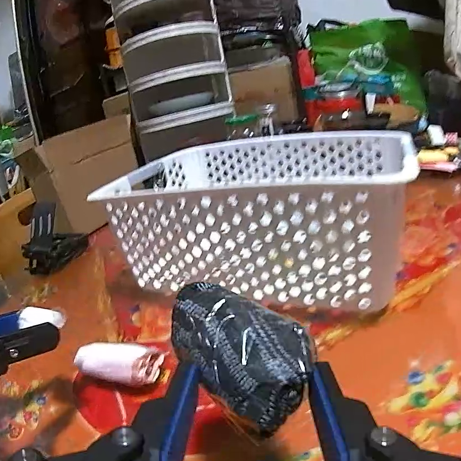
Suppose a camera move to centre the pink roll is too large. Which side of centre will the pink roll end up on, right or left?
right
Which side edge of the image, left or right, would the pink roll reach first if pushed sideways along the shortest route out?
left
